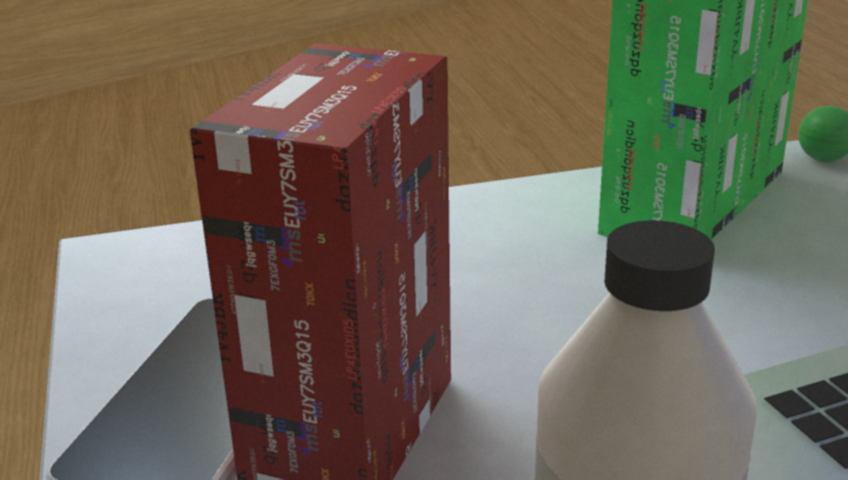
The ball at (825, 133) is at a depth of seven hundred thirty-five millimetres.
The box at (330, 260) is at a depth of three hundred ninety-one millimetres.
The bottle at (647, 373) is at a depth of two hundred ninety-six millimetres.
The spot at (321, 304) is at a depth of four hundred two millimetres.
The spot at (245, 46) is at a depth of three thousand two hundred seventy-two millimetres.
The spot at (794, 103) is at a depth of two thousand seven hundred eighty-nine millimetres.
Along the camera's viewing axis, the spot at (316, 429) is four hundred thirty-three millimetres out.
